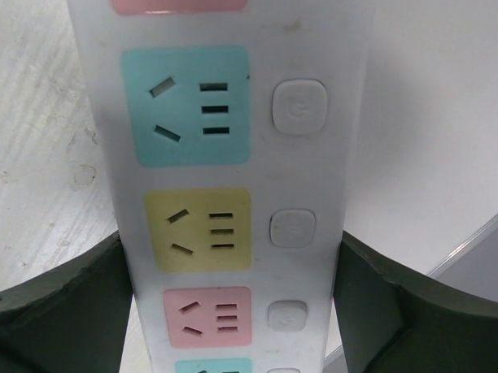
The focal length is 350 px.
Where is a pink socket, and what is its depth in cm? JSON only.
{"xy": [207, 311], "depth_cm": 12.6}
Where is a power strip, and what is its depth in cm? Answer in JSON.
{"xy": [224, 73], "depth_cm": 9.0}
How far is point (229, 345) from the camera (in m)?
0.134
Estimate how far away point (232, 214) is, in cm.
10.9
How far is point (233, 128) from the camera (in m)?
0.097
